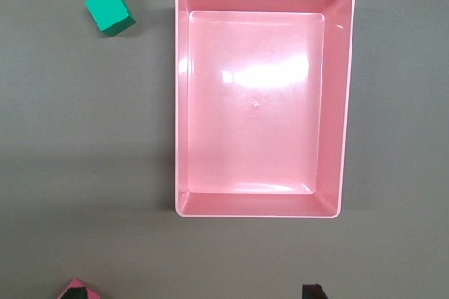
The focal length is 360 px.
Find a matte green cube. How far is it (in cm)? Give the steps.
Pixel: (110, 11)
Opposite edges: (95, 21), (125, 3)
Size in pixels = √((125 − 95)² + (21 − 3)²) = 35 px
Actual size ≈ 5.2 cm
Distance from the camera = focal length × actual size / size in pixels = 360 × 5.2 / 35 = 53.5 cm
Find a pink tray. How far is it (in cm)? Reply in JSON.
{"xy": [344, 101], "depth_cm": 52.2}
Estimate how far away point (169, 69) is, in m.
0.59
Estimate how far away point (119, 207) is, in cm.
63.0
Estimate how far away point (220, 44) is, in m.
0.59
